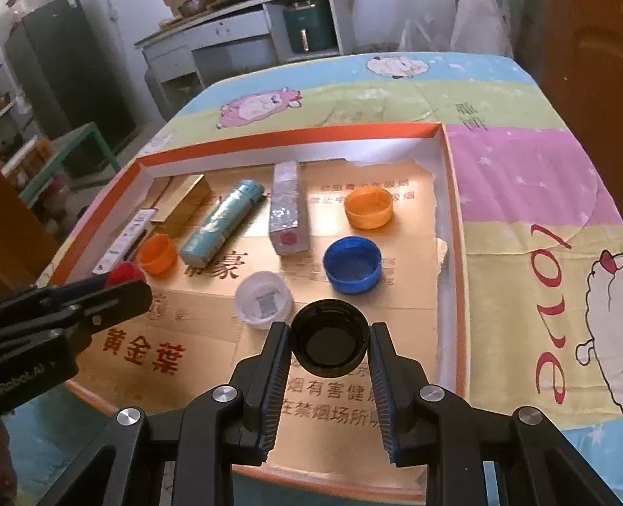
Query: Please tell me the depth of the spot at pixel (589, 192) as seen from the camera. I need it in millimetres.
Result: 178 mm
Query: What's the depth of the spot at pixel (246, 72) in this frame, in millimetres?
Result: 1769 mm
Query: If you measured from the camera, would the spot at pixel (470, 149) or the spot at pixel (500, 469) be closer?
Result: the spot at pixel (500, 469)
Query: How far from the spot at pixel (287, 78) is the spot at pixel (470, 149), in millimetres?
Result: 323 mm
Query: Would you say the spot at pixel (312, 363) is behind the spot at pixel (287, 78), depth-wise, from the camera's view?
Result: no
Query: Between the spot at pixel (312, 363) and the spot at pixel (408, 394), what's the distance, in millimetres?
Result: 50 mm
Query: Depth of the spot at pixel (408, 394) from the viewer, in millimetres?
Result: 79 mm
